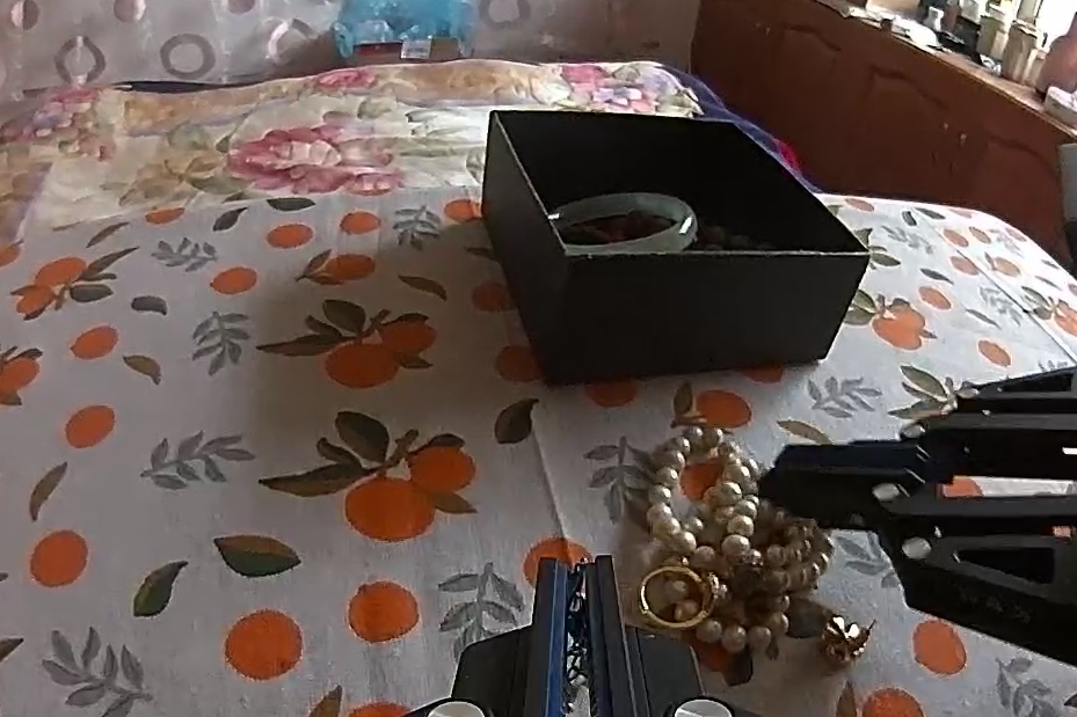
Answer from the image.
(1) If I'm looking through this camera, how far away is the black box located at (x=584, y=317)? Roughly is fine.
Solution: 24 cm
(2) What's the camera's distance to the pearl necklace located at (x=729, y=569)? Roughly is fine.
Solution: 20 cm
